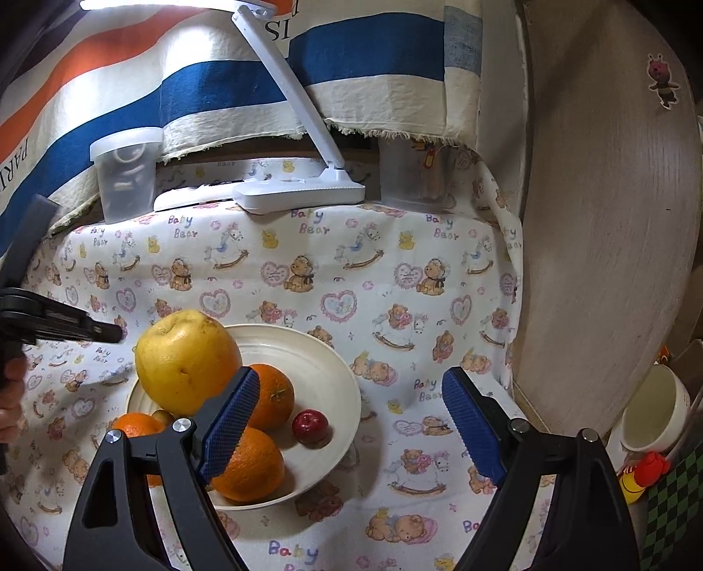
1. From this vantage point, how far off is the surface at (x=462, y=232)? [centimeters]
25.9cm, roughly.
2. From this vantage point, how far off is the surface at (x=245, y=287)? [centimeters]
25.7cm, roughly.
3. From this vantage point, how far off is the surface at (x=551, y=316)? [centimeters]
20.6cm, roughly.
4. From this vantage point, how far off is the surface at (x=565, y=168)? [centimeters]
17.0cm, roughly.
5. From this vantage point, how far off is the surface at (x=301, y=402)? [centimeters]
20.9cm, roughly.
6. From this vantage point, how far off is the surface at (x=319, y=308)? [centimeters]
27.0cm, roughly.
